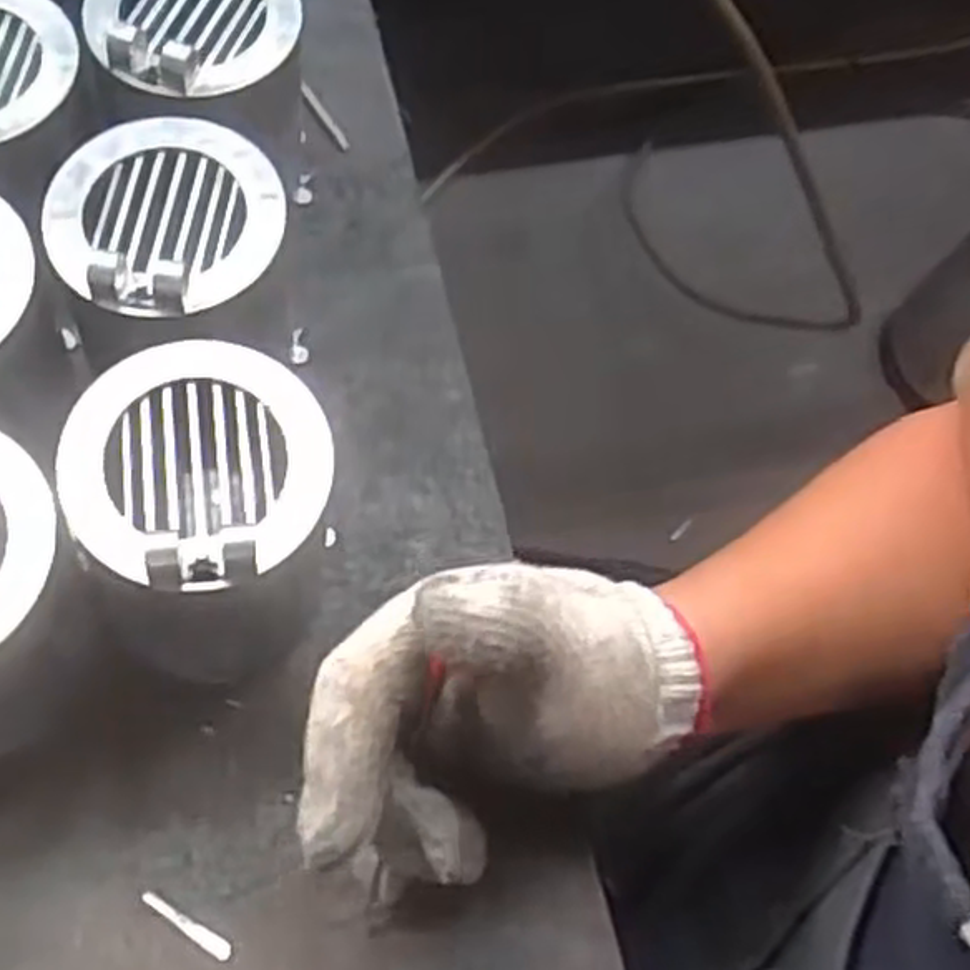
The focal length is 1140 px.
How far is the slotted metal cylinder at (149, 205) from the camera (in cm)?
41.9
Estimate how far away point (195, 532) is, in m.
0.371
